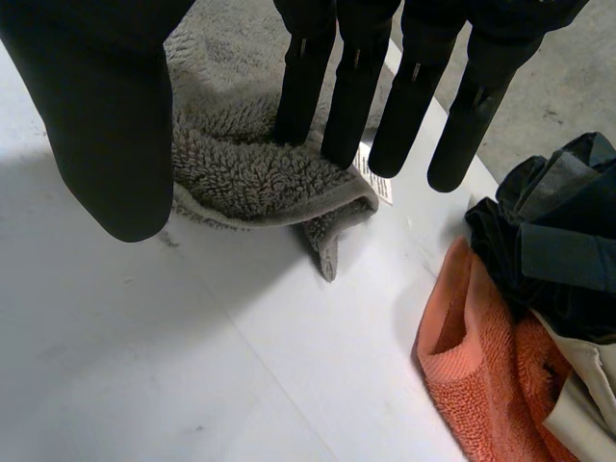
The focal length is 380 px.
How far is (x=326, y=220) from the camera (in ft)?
0.56

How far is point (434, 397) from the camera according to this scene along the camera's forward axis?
0.19 metres

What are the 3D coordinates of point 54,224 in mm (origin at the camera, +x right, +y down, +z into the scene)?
(-75, -1, 112)

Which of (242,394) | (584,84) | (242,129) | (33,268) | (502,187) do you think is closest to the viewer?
(33,268)

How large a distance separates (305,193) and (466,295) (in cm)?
15.0

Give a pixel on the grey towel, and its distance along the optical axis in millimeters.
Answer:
[250, 182], 146 millimeters

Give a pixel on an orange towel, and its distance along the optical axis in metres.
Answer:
(480,386), 0.183 metres

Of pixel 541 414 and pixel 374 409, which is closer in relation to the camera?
pixel 374 409

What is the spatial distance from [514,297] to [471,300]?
0.04 meters

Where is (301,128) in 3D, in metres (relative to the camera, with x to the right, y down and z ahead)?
(-0.001, -0.040, 0.154)

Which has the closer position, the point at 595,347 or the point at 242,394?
the point at 242,394

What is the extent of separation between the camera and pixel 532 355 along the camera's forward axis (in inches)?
8.26

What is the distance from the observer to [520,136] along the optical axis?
0.53m

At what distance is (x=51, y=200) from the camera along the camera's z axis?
0.376 feet

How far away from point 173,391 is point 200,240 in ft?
0.17

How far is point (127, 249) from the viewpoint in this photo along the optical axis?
123 millimetres

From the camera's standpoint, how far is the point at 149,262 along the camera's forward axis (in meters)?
0.13

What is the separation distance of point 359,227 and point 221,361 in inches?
4.78

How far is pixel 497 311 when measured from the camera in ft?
0.80
